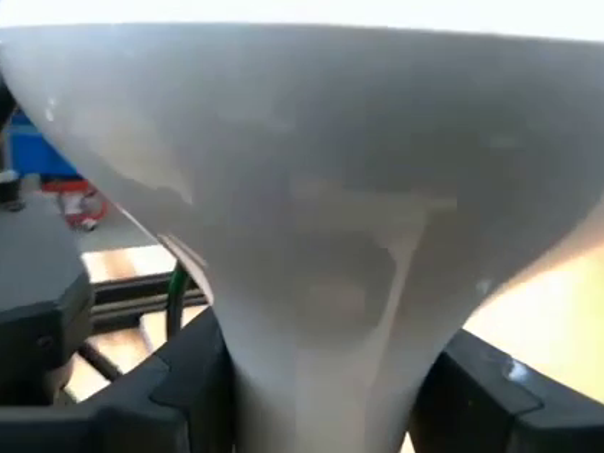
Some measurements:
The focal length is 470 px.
The direct distance between the point at (414, 439) and the lightbulb at (330, 260) works out to 5.6 cm.
Looking through the camera, the lightbulb at (330, 260) is about 5.2 cm away.
The distance from the point at (139, 263) to the point at (417, 436) is 53.1 cm.
The scene depth at the point at (382, 434) is 7.6 cm.
The distance between the lens and the point at (387, 397) is 7.0 cm.
From the lens, the point at (124, 332) is about 46.3 cm away.
The point at (139, 263) has a depth from the camera of 56.8 cm.
The point at (417, 436) has a depth from the camera of 8.7 cm.
